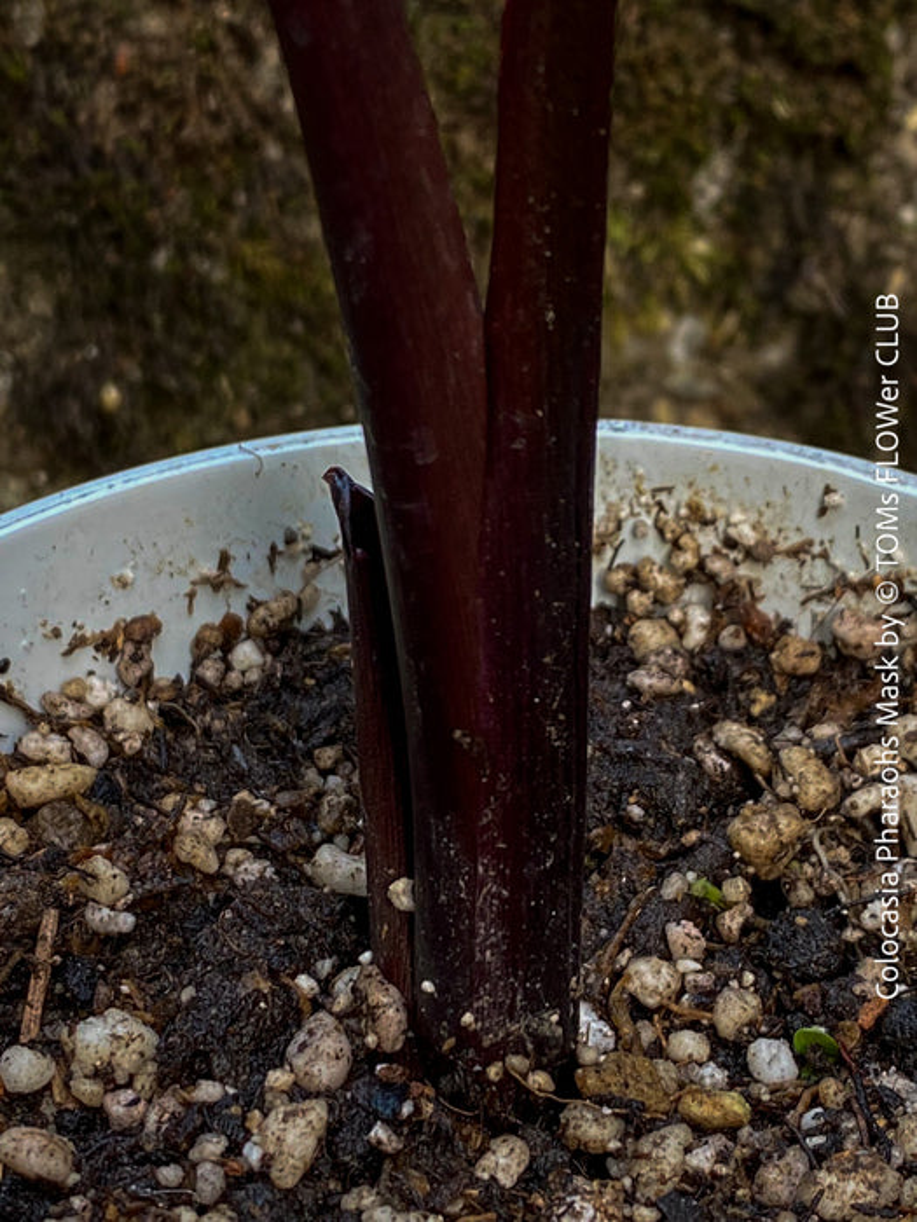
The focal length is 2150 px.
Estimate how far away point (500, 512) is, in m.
0.240
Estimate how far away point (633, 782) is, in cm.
30.8
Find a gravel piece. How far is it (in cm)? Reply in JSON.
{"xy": [320, 1055], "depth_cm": 26.8}
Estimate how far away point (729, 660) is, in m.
0.331
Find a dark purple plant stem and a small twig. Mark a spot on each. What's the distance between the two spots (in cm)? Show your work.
Dark purple plant stem: pixel (378, 728), depth ≈ 26.2 cm
Small twig: pixel (39, 976), depth ≈ 28.1 cm
Difference across the image ≈ 5.6 cm
Depth difference = 28.1 − 26.2 = 1.9 cm
Distance = √(difference across the image² + depth difference²) = √(5.6² + 1.9²) = 5.9 cm
